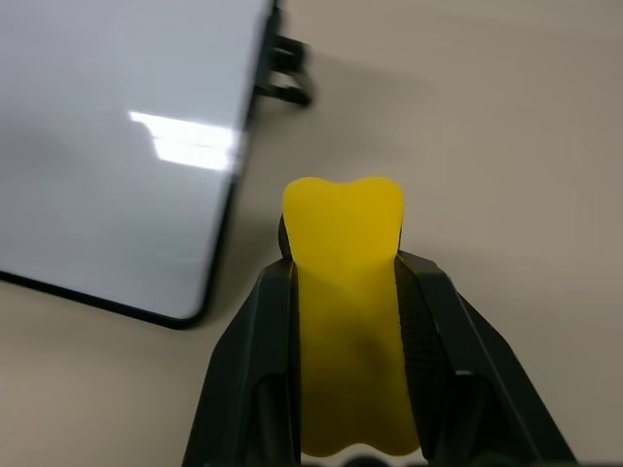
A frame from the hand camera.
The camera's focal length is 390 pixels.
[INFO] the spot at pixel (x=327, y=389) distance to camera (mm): 80
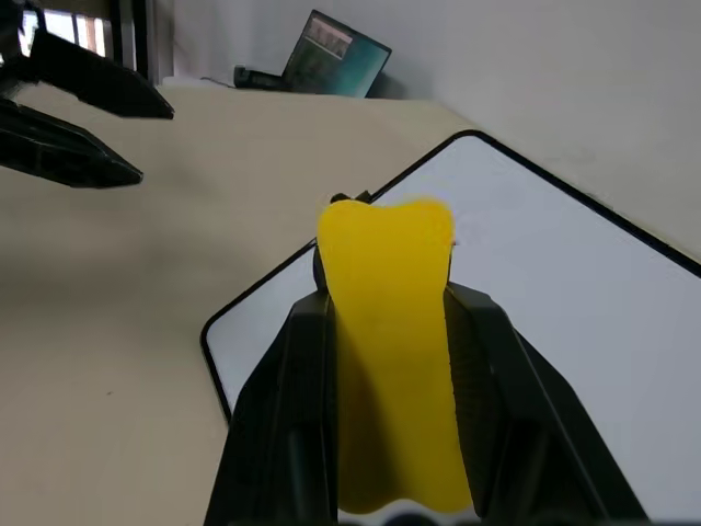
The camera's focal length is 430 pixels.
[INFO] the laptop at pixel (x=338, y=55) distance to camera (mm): 1061
